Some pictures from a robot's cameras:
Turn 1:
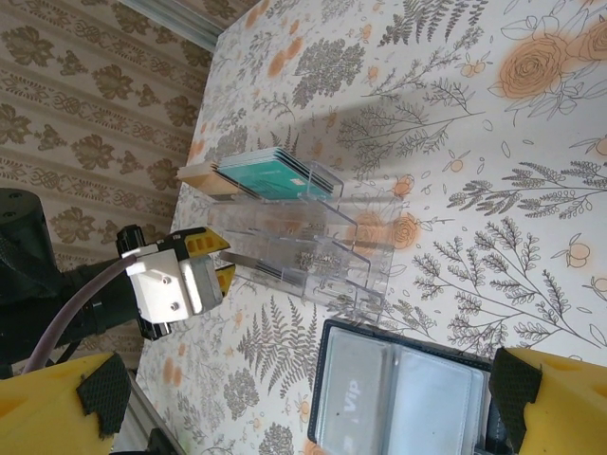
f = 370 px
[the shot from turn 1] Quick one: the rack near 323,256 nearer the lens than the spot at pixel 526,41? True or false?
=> false
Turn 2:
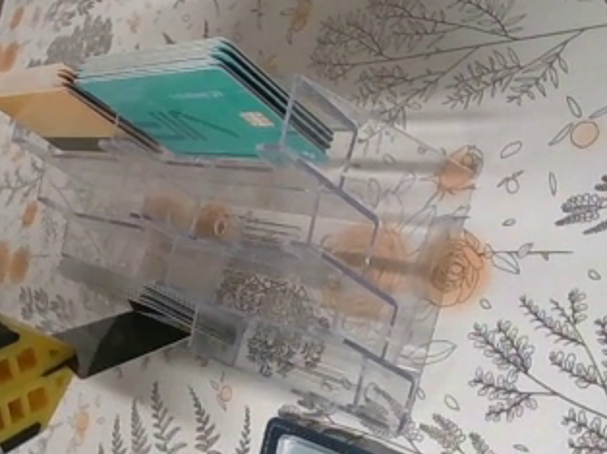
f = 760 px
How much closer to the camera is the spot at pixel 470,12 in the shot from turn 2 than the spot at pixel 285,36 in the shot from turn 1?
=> 0.213 m
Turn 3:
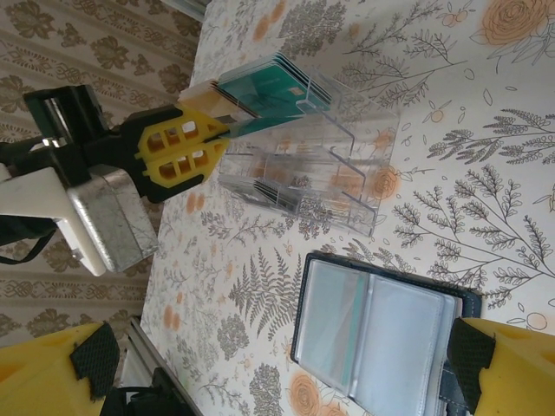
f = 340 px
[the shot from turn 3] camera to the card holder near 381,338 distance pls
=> 0.243 m
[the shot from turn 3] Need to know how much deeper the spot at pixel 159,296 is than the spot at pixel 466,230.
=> 0.422 m
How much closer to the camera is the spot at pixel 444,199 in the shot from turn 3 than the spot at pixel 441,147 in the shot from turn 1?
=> 0.050 m
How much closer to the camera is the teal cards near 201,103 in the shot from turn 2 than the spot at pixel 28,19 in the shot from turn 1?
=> 0.378 m
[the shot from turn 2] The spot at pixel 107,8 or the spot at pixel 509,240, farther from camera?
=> the spot at pixel 107,8
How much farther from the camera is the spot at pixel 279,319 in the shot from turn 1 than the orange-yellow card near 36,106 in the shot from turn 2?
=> 0.082 m
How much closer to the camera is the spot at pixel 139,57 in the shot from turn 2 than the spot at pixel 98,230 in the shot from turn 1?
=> 0.450 m
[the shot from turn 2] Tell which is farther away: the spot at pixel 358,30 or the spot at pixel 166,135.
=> the spot at pixel 358,30
